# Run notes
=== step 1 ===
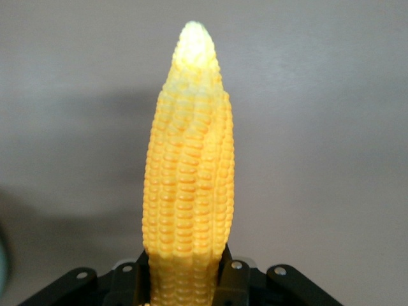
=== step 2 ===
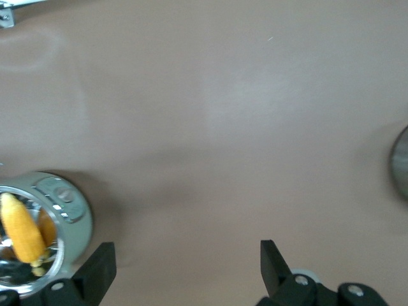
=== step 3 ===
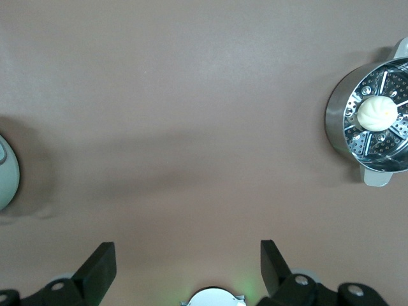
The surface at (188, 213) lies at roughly 63 centimeters from the camera.
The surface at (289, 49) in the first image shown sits 31 centimeters from the camera.
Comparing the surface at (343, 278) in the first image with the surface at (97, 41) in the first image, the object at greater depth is the surface at (343, 278) in the first image.
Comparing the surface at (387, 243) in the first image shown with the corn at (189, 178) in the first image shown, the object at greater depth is the surface at (387, 243) in the first image shown.
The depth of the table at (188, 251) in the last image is 66 centimeters.
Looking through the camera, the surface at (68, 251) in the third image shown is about 66 centimeters away.
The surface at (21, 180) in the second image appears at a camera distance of 51 centimeters.
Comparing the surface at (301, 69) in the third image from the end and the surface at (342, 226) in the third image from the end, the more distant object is the surface at (342, 226) in the third image from the end.
